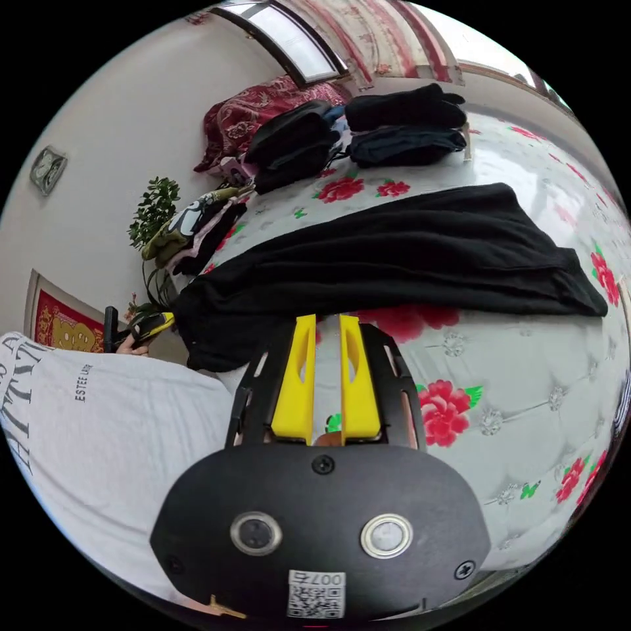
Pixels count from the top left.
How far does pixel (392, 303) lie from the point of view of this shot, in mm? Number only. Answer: 241
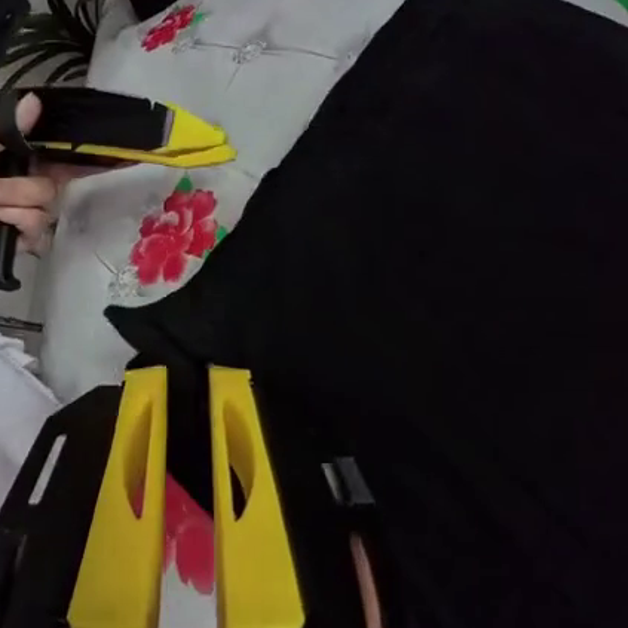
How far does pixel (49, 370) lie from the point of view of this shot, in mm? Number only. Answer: 276
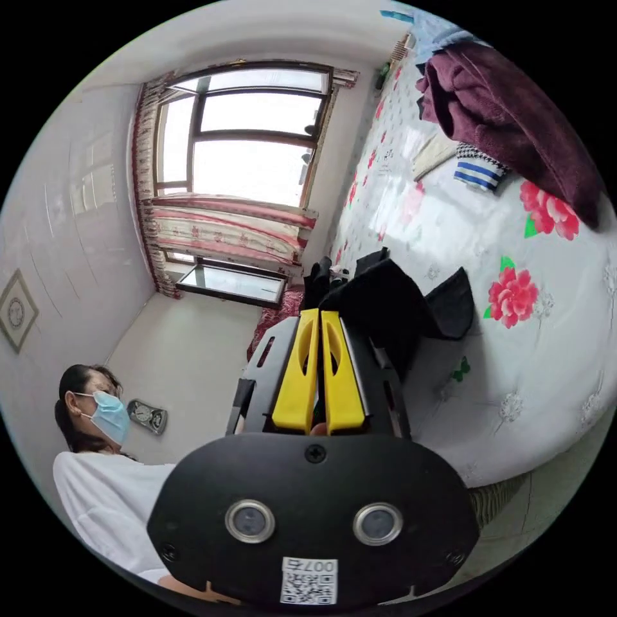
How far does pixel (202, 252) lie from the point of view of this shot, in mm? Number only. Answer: 2000
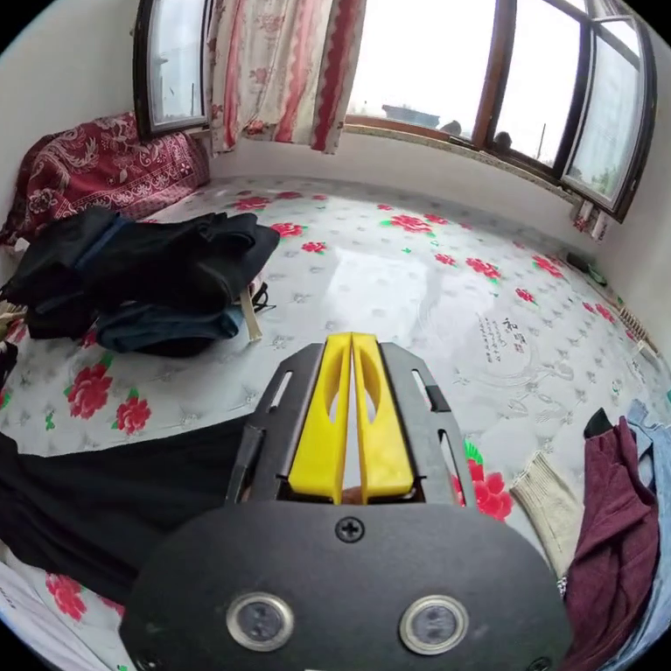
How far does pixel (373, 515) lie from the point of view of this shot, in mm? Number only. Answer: 45
